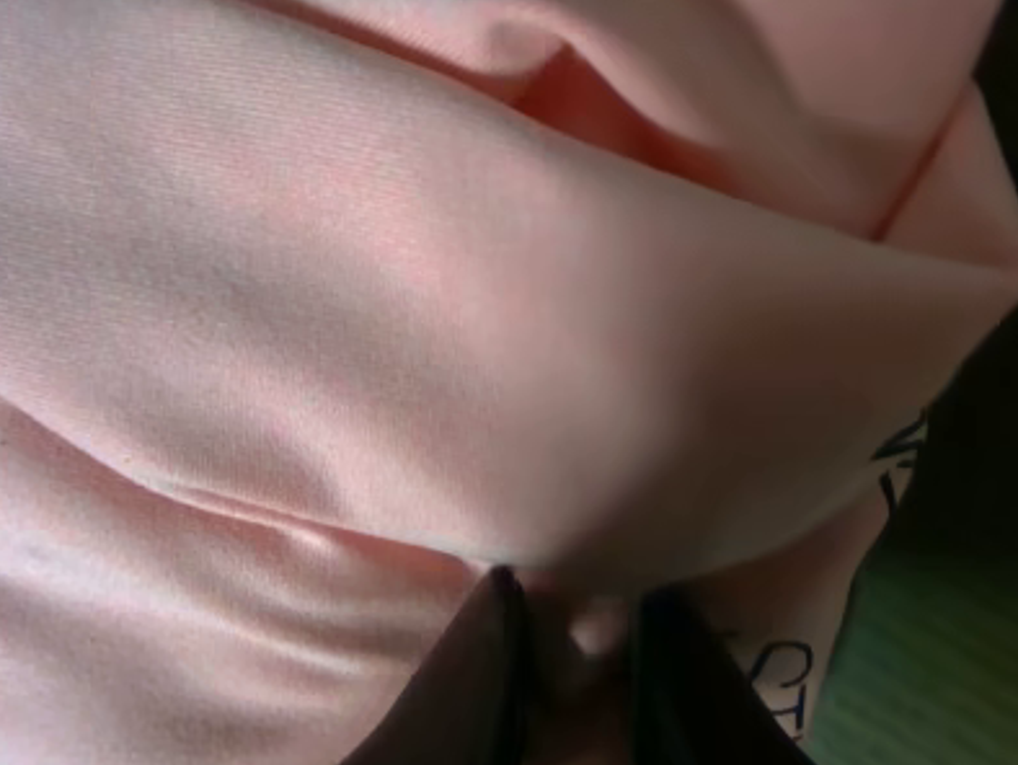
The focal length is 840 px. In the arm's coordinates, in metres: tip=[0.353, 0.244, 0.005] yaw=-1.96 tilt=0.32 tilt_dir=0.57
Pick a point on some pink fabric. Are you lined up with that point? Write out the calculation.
Pink fabric: at (355, 257)
Going straight down, the gripper lands at: (577, 637)
Error right in the picture ≈ -0.025 m
Error up in the picture ≈ 0.043 m
Picture right, in the arm's axes = (cos(yaw), sin(yaw)) = (cos(-1.96), sin(-1.96)) = (-0.379, -0.925)
Picture up, in the arm's axes = (-sin(yaw), cos(yaw)) = (0.925, -0.379)
Move = error right × picture right + error up × picture up = -0.025 × (-0.379, -0.925) + 0.043 × (0.925, -0.379) = (0.049, 0.007) m
Goal = tip + move = (0.353, 0.244) + (0.049, 0.007) = (0.402, 0.251) m
Distance to move = √(0.049² + 0.007²) = 0.049 m
Lined up (within 0.02 m)? 0.049 ≥ 0.02, so no
